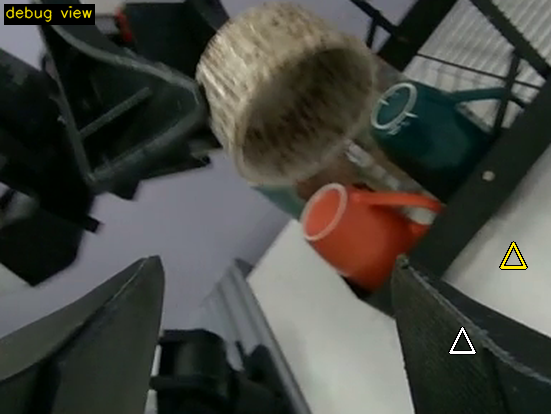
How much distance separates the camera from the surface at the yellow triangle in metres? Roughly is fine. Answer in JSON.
{"result_m": 0.47}
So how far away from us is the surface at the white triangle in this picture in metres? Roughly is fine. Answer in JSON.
{"result_m": 0.09}
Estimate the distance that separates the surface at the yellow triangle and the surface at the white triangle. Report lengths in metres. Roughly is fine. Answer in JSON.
{"result_m": 0.42}
